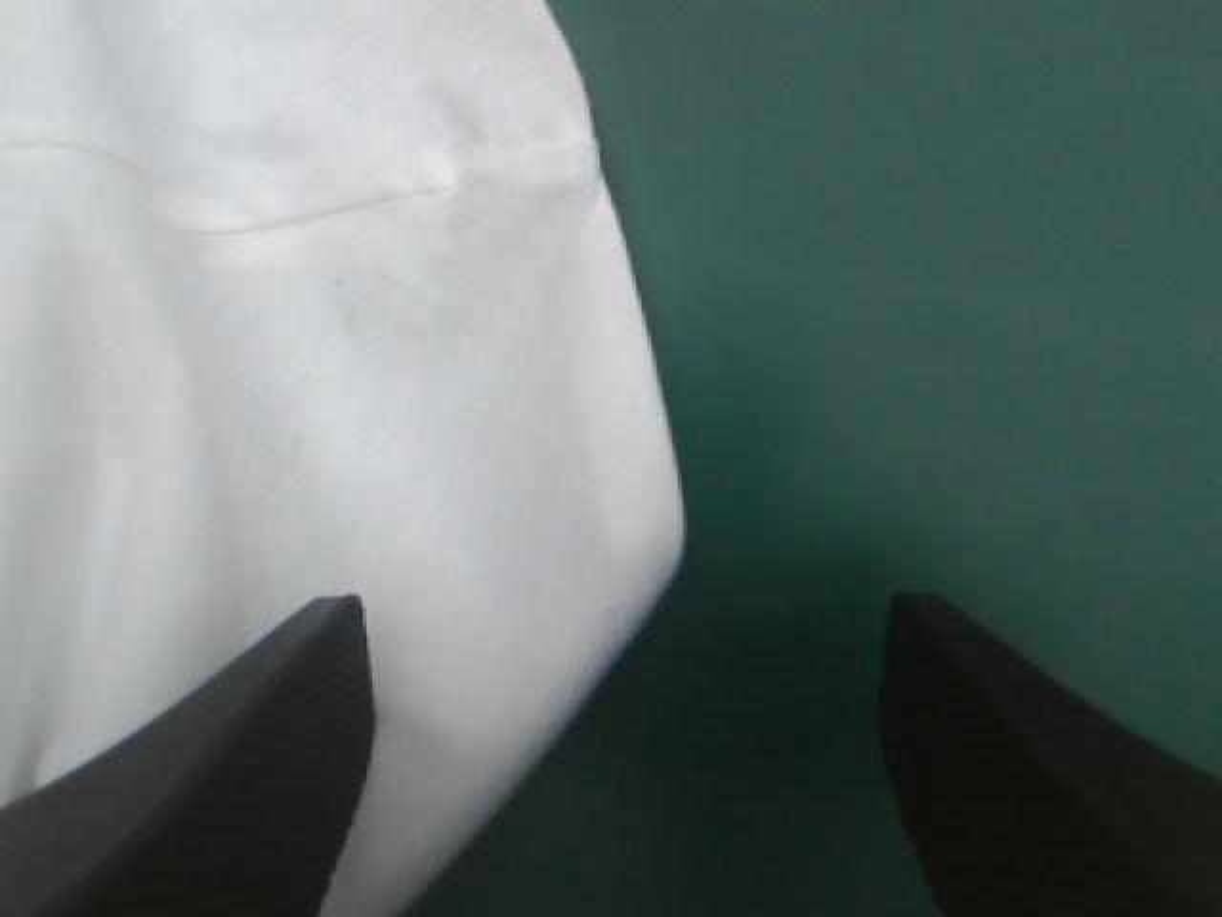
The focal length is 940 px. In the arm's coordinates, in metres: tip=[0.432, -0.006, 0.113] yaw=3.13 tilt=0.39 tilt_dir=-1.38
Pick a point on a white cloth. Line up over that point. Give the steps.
White cloth: at (325, 348)
Going straight down, the gripper lands at: (631, 620)
Offset right in the image ≈ -0.049 m
Offset up in the image ≈ 0.042 m
Image right, in the arm's axes = (cos(yaw), sin(yaw)) = (cos(3.13), sin(3.13)) = (-1.000, 0.012)
Image up, in the arm's axes = (-sin(yaw), cos(yaw)) = (-0.012, -1.000)
Move = offset right * image right + offset up * image up = -0.049 * (-1.000, 0.012) + 0.042 * (-0.012, -1.000) = (0.048, -0.043) m
Target = tip + move = (0.432, -0.006) + (0.048, -0.043) = (0.480, -0.049) m
Length of the move = sqrt(0.048^2 + (-0.043)^2) = 0.064 m
Lined up before the move (within 0.02 m)? 0.064 >= 0.02, so no
